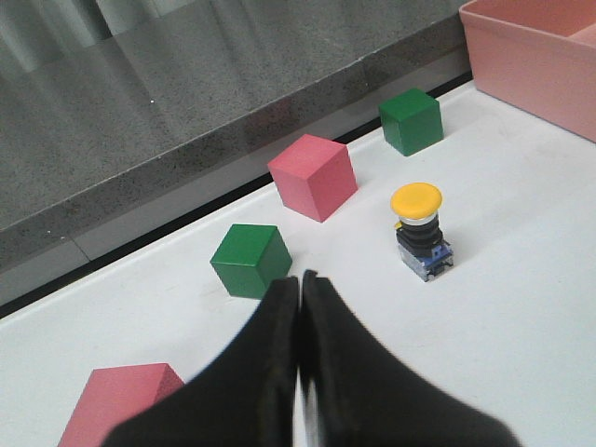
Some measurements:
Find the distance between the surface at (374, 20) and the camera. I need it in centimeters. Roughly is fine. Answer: 59 cm
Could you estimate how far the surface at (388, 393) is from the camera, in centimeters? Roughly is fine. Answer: 7 cm
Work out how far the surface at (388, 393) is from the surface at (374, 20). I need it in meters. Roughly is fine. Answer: 0.59 m
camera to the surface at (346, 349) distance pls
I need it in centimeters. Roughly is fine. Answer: 8 cm
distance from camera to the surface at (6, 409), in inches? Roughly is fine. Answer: 16 in
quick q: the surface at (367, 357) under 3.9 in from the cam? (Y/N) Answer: Y
